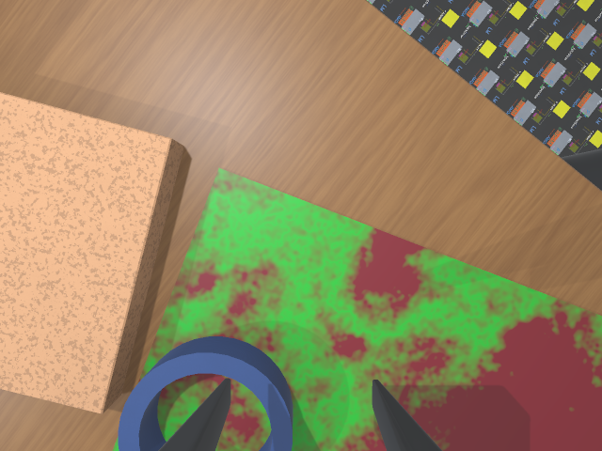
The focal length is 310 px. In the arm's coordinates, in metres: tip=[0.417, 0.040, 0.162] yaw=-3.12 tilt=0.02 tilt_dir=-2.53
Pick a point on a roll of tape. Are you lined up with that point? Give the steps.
Roll of tape: at (213, 360)
Spot straight below the gripper: (299, 331)
Error right in the picture ≈ -0.049 m
Error up in the picture ≈ -0.008 m
Picture right, in the arm's axes = (cos(yaw), sin(yaw)) = (cos(-3.12), sin(-3.12)) = (-1.000, -0.022)
Picture up, in the arm's axes = (-sin(yaw), cos(yaw)) = (0.022, -1.000)
Move = error right · picture right + error up · picture up = -0.049 · (-1.000, -0.022) + (-0.008) · (0.022, -1.000) = (0.049, 0.009) m
Goal = tip + move = (0.417, 0.040) + (0.049, 0.009) = (0.466, 0.049) m
Distance to move = √(0.049² + 0.009²) = 0.050 m
Lined up (within 0.02 m)? 0.050 ≥ 0.02, so no
